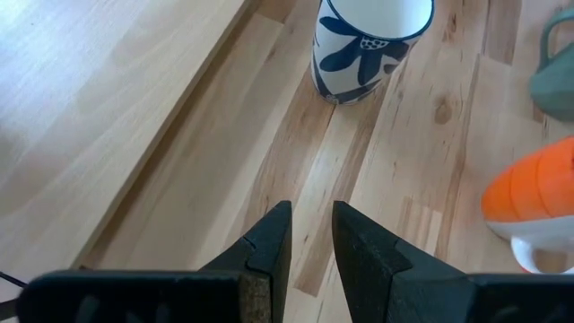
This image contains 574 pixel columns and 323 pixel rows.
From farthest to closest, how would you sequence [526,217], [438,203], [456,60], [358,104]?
[456,60], [358,104], [438,203], [526,217]

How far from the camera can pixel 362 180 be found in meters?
0.275

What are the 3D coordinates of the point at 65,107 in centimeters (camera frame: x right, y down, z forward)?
(-17.1, -4.4, 22.0)

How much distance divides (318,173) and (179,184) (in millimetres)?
125

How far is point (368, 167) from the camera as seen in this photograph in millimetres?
280

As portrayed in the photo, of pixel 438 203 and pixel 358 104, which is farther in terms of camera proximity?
pixel 358 104

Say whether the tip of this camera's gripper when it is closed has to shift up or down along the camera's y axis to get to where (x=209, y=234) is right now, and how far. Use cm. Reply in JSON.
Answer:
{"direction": "down", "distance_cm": 4.0}

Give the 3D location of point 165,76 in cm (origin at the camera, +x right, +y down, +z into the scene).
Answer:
(-10.2, -7.2, 23.7)

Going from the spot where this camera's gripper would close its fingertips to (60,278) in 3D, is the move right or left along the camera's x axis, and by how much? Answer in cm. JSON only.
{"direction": "left", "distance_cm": 3.7}

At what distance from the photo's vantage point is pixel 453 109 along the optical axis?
31.3 cm

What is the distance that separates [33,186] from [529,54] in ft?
1.699

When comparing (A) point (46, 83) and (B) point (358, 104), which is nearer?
(A) point (46, 83)

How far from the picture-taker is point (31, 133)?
0.692 feet

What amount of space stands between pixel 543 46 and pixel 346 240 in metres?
0.364

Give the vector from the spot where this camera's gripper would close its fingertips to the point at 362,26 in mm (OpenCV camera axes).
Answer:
(40, -114, 89)

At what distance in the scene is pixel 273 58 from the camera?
308 mm

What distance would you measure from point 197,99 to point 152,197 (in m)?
0.102

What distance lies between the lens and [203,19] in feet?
0.853

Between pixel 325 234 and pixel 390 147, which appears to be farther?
pixel 390 147

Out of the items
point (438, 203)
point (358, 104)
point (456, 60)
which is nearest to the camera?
point (438, 203)

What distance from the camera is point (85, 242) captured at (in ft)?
0.633

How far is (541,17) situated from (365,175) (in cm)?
34.0

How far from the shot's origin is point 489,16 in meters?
0.366

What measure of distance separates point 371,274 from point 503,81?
372 millimetres

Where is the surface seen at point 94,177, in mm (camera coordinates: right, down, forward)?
(-139, 9, 206)

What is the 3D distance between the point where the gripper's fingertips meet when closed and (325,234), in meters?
0.152

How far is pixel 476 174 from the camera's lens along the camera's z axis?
29.0cm
